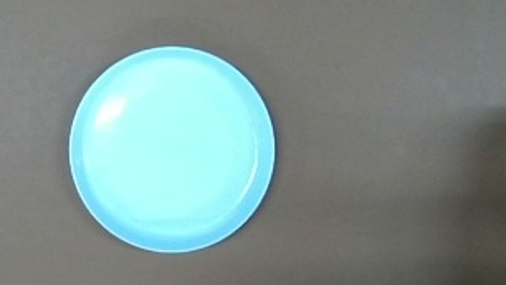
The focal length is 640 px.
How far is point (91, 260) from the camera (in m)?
0.606
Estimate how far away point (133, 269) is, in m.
0.607
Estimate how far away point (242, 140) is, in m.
0.592
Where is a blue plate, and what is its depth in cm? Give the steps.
Location: (172, 133)
Opposite edges: (171, 47), (171, 252)
Span in pixels = 252 - 47 = 205 px
True span ≈ 18.7 cm
Depth = focal length · true span / span in pixels = 640 · 18.7 / 205 = 58.4 cm
